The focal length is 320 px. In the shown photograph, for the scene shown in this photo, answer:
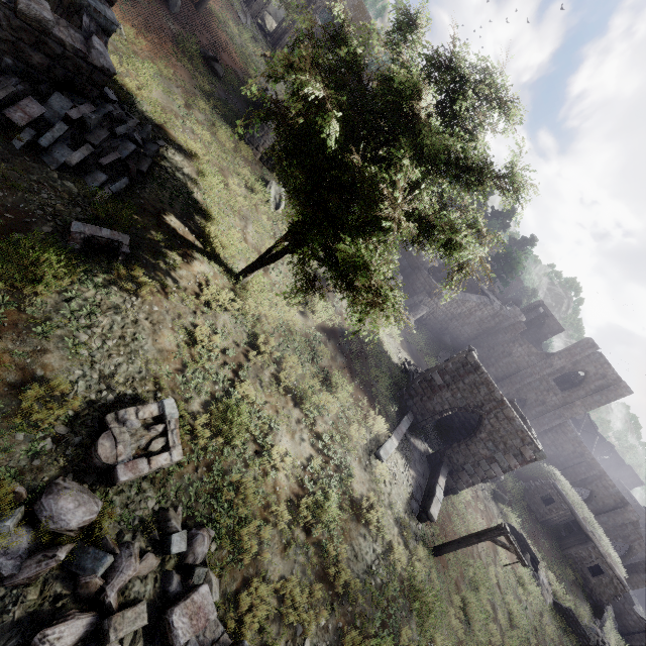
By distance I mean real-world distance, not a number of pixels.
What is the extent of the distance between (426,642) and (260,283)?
13.3 m

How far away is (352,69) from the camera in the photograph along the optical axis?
897 cm

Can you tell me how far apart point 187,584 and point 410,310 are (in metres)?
27.5

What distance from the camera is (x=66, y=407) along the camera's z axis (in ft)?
20.4

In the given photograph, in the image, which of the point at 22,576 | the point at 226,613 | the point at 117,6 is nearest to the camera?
the point at 22,576

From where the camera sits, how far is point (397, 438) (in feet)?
47.8

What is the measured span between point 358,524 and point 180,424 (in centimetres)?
686

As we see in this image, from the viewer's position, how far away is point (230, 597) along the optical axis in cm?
697

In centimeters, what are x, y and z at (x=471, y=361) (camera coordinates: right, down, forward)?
(784, 205, 1700)

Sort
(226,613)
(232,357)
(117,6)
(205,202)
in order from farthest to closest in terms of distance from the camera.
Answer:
(117,6) → (205,202) → (232,357) → (226,613)

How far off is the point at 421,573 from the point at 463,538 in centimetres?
327

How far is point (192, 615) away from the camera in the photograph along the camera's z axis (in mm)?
5633

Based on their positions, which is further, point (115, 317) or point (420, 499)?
point (420, 499)

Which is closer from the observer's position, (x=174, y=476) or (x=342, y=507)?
(x=174, y=476)

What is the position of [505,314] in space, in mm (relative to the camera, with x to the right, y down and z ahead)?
(18773, -884, 33281)

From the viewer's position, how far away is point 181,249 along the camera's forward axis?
410 inches

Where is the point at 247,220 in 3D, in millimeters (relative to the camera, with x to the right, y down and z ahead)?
(-3592, -4894, 15430)

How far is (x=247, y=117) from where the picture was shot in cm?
2088

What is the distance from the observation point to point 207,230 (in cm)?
1205

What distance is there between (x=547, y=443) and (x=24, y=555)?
40.2m

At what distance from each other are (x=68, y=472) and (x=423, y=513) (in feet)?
42.3

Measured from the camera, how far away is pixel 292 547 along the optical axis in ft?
28.4

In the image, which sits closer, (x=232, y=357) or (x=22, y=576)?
(x=22, y=576)
